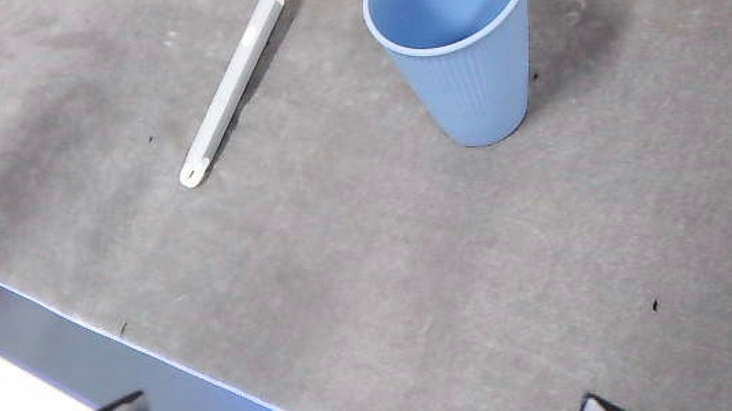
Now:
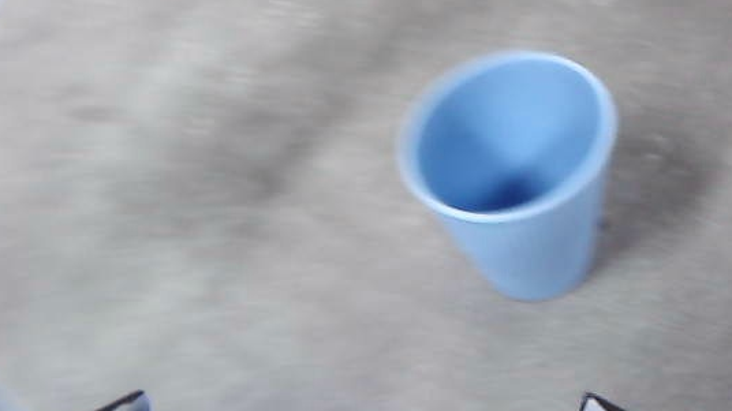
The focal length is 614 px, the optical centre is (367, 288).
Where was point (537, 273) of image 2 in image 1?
[482, 111]
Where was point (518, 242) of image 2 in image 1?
[463, 75]
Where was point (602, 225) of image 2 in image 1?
[535, 76]
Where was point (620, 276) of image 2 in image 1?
[552, 115]
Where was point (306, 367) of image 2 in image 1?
[296, 230]
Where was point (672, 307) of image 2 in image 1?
[594, 133]
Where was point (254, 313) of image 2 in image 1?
[243, 193]
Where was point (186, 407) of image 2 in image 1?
[194, 278]
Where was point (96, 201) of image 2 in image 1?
[78, 119]
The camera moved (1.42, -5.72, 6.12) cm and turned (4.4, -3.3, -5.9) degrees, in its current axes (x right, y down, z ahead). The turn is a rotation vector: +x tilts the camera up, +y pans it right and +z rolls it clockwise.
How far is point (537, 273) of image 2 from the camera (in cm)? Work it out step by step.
Same point in image 1: (482, 111)
Lens distortion: small
Corrected for the turn = (482, 111) rotated by (-4.4, 3.3, 5.9) degrees = (532, 173)
Disparity in y = 173 − 273 = -100 px
Pixels from centre = 173 − 288 = -115 px
Depth = (focal length × move down − pixels from centre × move ahead) / disparity = (614 × (-5.72) − (-115) × 6.12) / (-100) = (-3512.08 − (-703.8)) / (-100) = -2808.28 / (-100) = 28.1 cm
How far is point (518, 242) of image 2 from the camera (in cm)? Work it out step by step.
Same point in image 1: (463, 75)
Lens distortion: small
Corrected for the turn = (463, 75) rotated by (-4.4, 3.3, 5.9) degrees = (516, 137)
Disparity in y = 137 − 242 = -105 px
Pixels from centre = 137 − 288 = -151 px
Depth = (focal length × move down − pixels from centre × move ahead) / disparity = (614 × (-5.72) − (-151) × 6.12) / (-105) = (-3512.08 − (-924.12)) / (-105) = -2587.96 / (-105) = 24.6 cm
